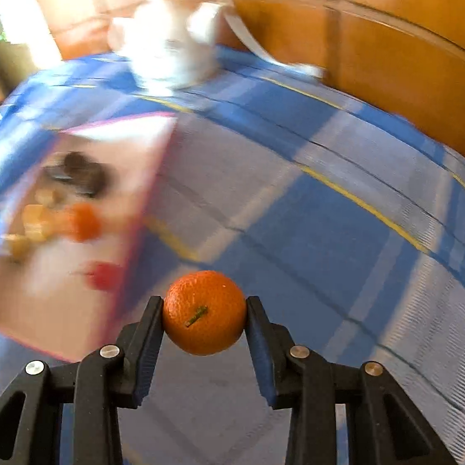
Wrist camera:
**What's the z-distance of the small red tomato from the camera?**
8.0 inches

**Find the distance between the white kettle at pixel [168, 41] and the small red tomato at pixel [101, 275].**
14.1 inches

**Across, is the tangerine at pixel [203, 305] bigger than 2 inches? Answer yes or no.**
No

